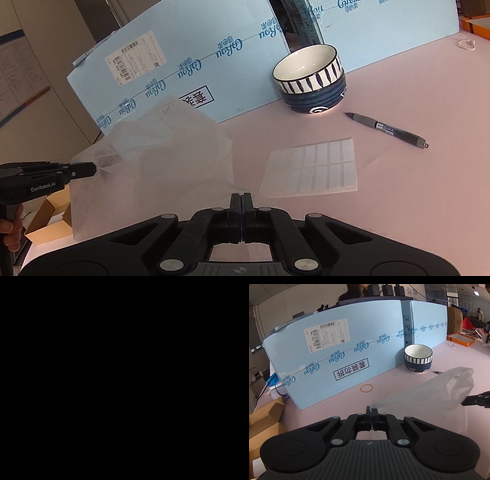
Measured from the camera, the pink table at (400,380) is 40.1 centimetres away.
The actual distance between the pink table at (400,380) and point (275,386) is close to 57.4 centimetres.
The camera sees point (311,468) at a depth of 3.7 centimetres.
Of the two, point (387,356) and point (323,451), the farther is point (387,356).
Measured from the camera, point (376,321) is 33.4 centimetres away.
Depth comparison of point (418,329) and point (295,313): the farther is point (295,313).
The camera sees point (275,386) at a depth of 41.0 centimetres.
The actual distance between point (311,468) and point (418,329) is close to 56.2 centimetres.
